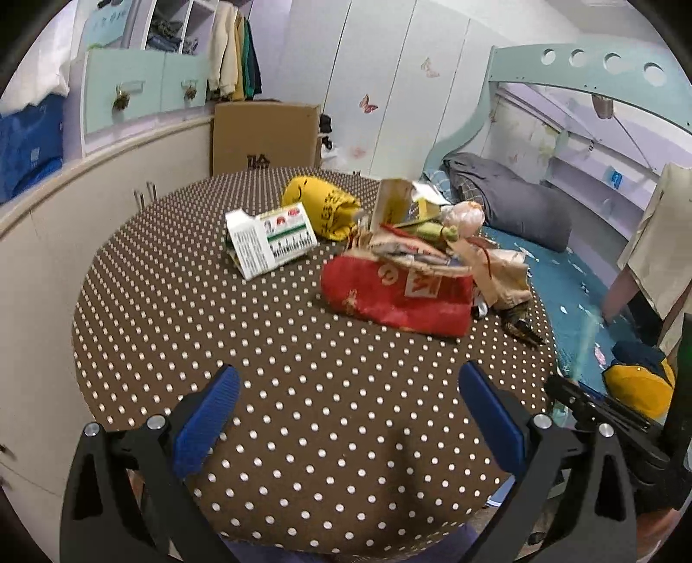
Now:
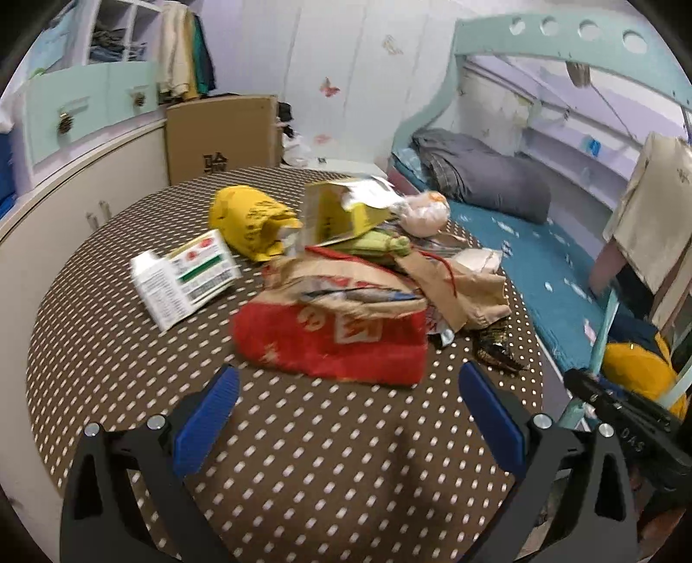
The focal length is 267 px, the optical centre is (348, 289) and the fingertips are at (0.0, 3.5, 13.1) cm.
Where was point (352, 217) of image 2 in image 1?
[416, 207]
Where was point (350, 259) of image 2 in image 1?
[414, 238]
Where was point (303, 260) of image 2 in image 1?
[378, 234]
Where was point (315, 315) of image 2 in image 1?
[390, 271]
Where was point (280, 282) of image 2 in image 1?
[361, 246]
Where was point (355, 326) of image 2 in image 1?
[421, 282]
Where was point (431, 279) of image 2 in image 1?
[473, 261]
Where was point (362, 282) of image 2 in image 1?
[426, 251]
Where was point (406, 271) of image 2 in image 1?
[454, 253]
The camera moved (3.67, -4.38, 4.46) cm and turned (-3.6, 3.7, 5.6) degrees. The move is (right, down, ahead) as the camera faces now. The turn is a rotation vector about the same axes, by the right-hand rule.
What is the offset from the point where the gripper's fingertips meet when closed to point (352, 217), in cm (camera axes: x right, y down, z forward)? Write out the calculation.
Match in image 1: (416, 207)
Lens distortion: too large to triangulate
Depth by eye ≈ 17.8 cm
Right of the camera ≈ 0.3 cm
Down from the camera ≈ -5.0 cm
From the fingertips = (right, down, depth) − fingertips = (0.3, -5.0, 17.8) − (0.0, 3.5, 13.1) = (0.3, -8.5, 4.7) cm
Between the fingers? no
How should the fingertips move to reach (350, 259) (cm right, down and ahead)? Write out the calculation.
Match in image 1: (414, 238)
Lens distortion: too large to triangulate
Depth by eye ≈ 18.6 cm
Right of the camera = (x − centre x) × depth ÷ focal length = (350 − 348) × 18.6 ÷ 267 = 0.1 cm
Down from the camera = (y − centre y) × depth ÷ focal length = (259 − 289) × 18.6 ÷ 267 = -2.1 cm
From the fingertips = (right, down, depth) − fingertips = (0.1, -2.1, 18.6) − (0.0, 3.5, 13.1) = (0.1, -5.6, 5.5) cm
Between the fingers? no
